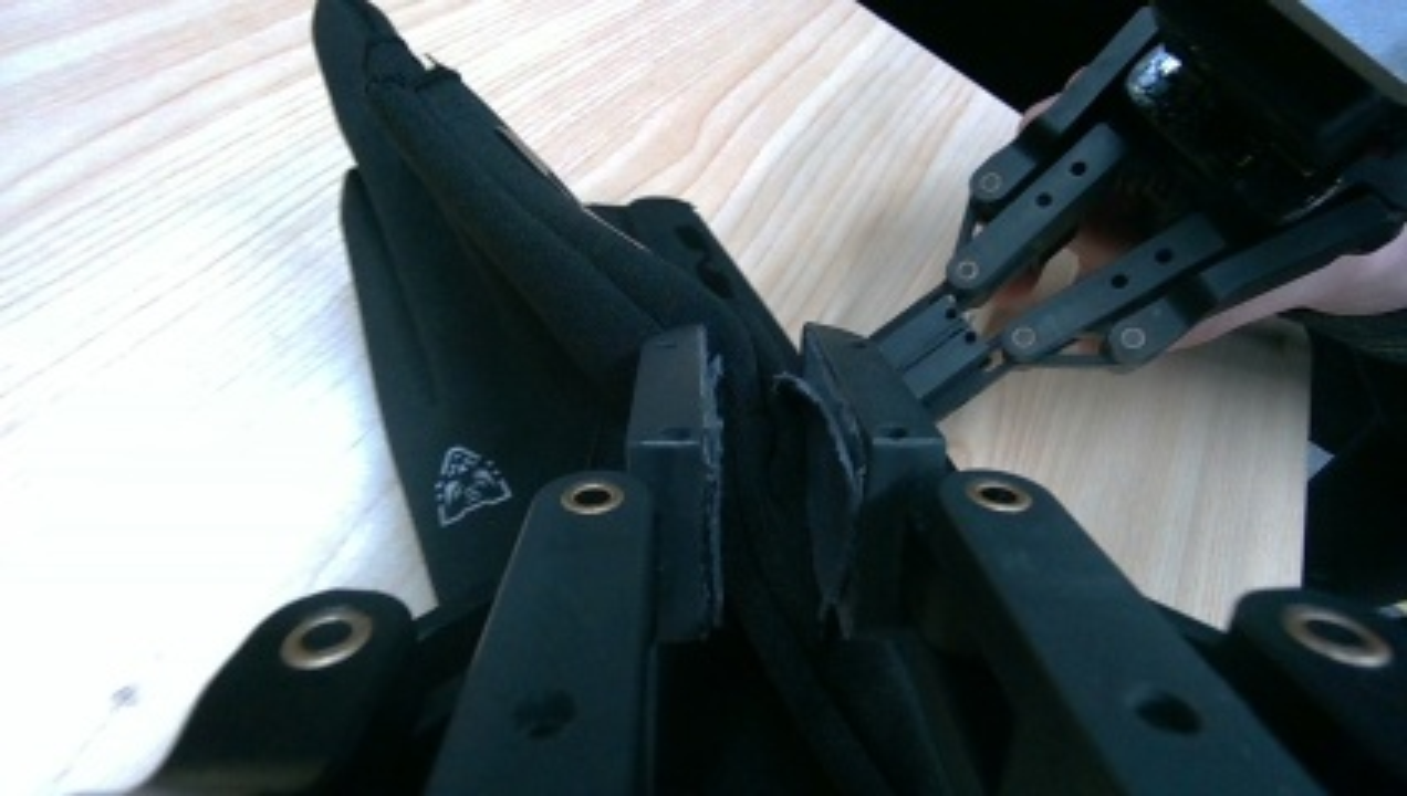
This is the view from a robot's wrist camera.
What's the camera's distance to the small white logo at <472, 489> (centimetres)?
Estimated at 15.8 cm.
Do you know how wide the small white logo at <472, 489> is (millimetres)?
Something like 13 mm.
